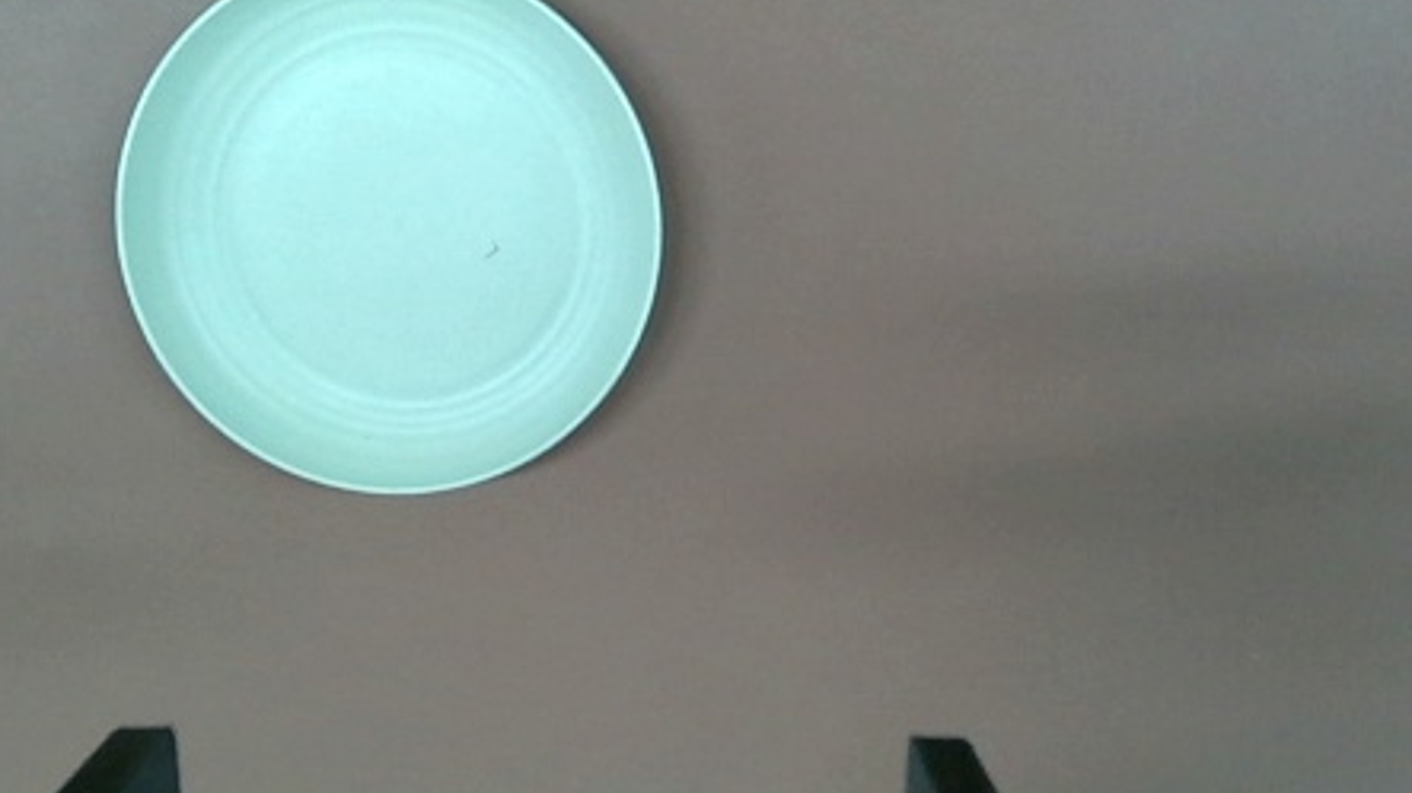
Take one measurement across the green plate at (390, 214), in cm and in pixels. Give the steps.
True size: about 22.4 cm
Edge pixels: (152, 339), (625, 103)
Apparent size = sqrt((625 - 152)^2 + (339 - 103)^2) = 529 px
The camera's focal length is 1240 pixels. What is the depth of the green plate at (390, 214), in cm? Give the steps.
Distance = focal length * true size / apparent size = 1240 * 22.4 / 529 = 52.5 cm
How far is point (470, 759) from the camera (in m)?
0.579
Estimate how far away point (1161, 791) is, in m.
0.572
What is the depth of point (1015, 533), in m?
0.552
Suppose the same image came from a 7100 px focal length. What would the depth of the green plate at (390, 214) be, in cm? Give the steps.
Distance = focal length * true size / apparent size = 7100 * 22.4 / 529 = 300.6 cm
